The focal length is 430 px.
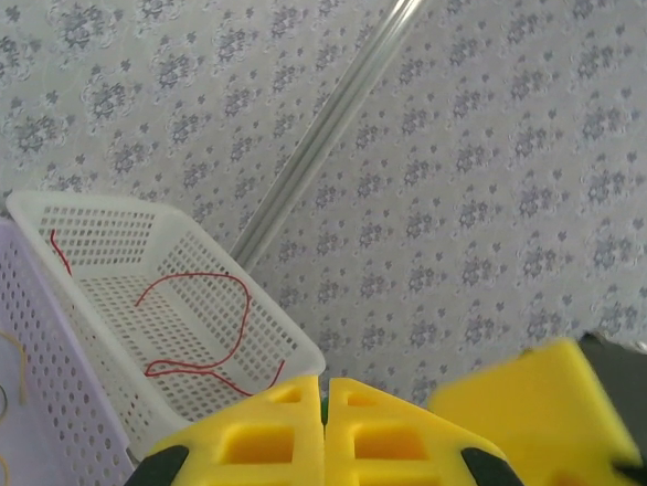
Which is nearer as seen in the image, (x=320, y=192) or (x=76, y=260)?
(x=76, y=260)

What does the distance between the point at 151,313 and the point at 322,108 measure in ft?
1.470

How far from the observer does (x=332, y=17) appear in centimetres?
65.5

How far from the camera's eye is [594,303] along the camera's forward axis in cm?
57.2

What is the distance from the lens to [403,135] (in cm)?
72.8

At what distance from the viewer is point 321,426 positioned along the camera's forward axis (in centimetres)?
7.0

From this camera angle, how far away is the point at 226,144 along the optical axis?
674mm

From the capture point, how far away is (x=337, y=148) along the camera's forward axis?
794 mm

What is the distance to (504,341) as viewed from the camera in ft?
2.050

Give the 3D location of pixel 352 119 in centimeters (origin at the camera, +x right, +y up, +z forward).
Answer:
(5.3, 22.2, 78.0)

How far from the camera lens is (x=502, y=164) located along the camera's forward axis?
644mm

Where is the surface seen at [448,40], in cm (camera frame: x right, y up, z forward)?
(20.3, 32.9, 69.9)

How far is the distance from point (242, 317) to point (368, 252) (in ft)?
0.831

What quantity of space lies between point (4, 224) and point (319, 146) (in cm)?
50.5

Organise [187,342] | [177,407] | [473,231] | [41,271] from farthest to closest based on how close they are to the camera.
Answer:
[473,231], [187,342], [177,407], [41,271]

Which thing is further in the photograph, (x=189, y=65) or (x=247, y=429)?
(x=189, y=65)

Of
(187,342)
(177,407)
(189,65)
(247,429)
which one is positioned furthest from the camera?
(187,342)

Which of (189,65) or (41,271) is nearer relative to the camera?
(41,271)

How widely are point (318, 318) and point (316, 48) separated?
456 mm

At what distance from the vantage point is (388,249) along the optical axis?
72.7cm

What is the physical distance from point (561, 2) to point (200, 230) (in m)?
0.620

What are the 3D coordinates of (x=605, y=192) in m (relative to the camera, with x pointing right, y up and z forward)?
(0.375, 0.067, 0.575)

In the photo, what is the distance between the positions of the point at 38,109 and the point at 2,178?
0.297 feet
